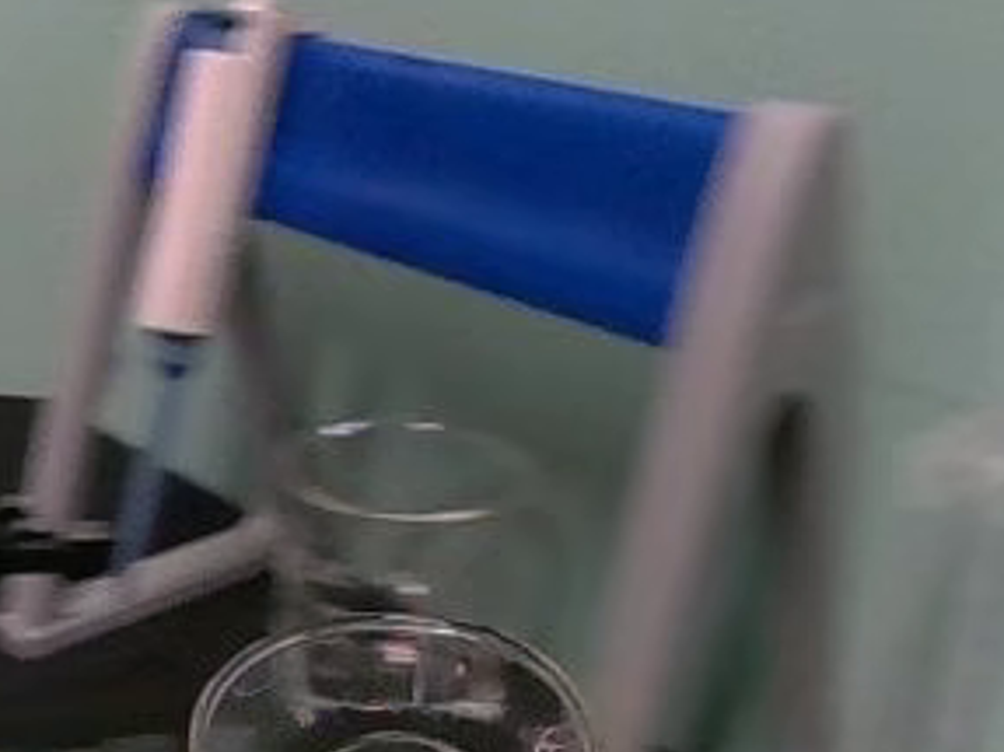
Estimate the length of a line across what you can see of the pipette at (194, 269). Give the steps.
Physical size: about 3.5 cm
Edges: (140, 259), (230, 276)
Apparent size = sqrt((230 - 140)^2 + (276 - 259)^2) = 92 px
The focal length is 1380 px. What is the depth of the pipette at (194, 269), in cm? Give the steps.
Depth = focal length * physical size / apparent size = 1380 * 3.5 / 92 = 52.5 cm
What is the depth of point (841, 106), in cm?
44.6
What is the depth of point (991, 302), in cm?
42.2
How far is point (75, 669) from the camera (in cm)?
58.3
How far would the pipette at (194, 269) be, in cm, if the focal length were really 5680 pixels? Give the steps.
Depth = focal length * physical size / apparent size = 5680 * 3.5 / 92 = 216.1 cm
